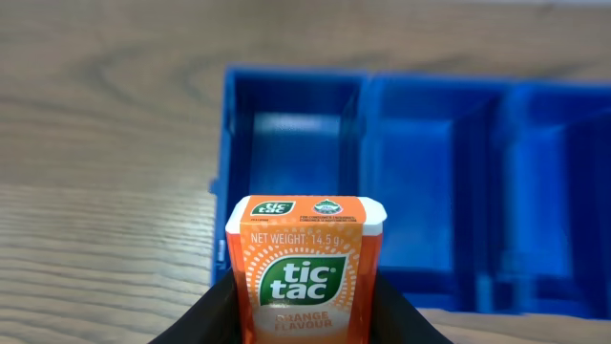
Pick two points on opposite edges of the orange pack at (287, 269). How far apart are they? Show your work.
Real size ≈ 3.2 cm
Opposite edges: (233, 269), (375, 269)
Size in pixels = 375 − 233 = 142 px
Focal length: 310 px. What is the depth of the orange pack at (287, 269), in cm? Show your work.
Depth = focal length × real size ÷ size in pixels = 310 × 3.2 ÷ 142 = 7.0 cm
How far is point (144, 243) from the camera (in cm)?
28.2
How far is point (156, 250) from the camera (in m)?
0.281
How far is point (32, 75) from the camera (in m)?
0.302
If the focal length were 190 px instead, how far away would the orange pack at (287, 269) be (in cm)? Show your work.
Depth = focal length × real size ÷ size in pixels = 190 × 3.2 ÷ 142 = 4.3 cm
